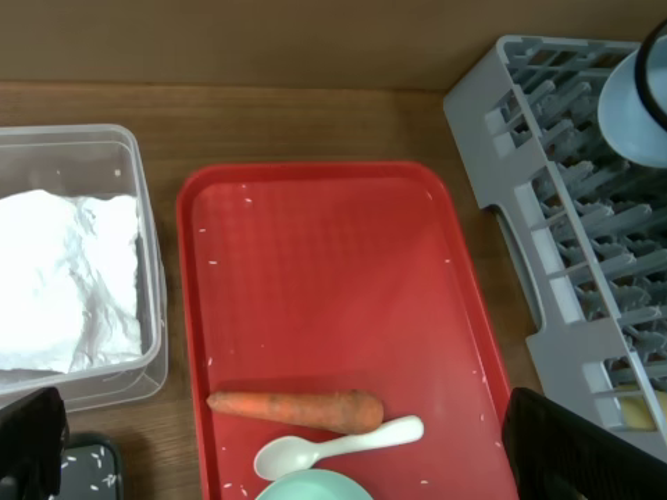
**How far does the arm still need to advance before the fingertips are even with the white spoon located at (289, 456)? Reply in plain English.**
About 0.187m along the axis.

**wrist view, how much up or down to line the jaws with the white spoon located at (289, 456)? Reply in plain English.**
About 0.242m down.

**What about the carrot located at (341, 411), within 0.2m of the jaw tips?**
No

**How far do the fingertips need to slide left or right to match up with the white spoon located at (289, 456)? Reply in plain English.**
Best guess: 0.001m to the right.

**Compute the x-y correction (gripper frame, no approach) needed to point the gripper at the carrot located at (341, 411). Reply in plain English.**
It's 0.043m to the right and 0.209m down in the gripper's frame.

